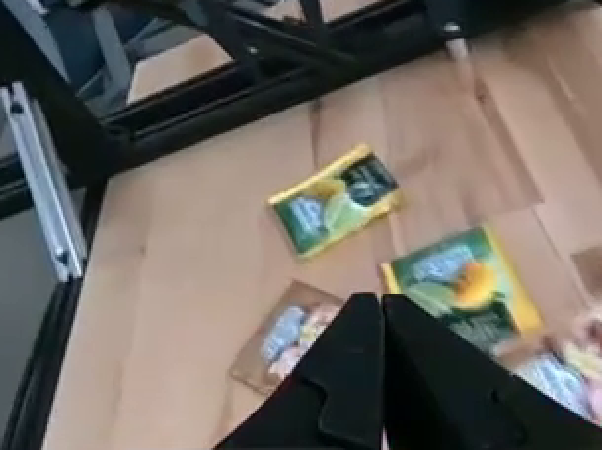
narrower than 10 cm, the yellow lemon packet seen at <326, 208>? (Y/N)
Y.

Range to the yellow lemon packet seen at <326, 208>? Use cm.
40.9 cm.

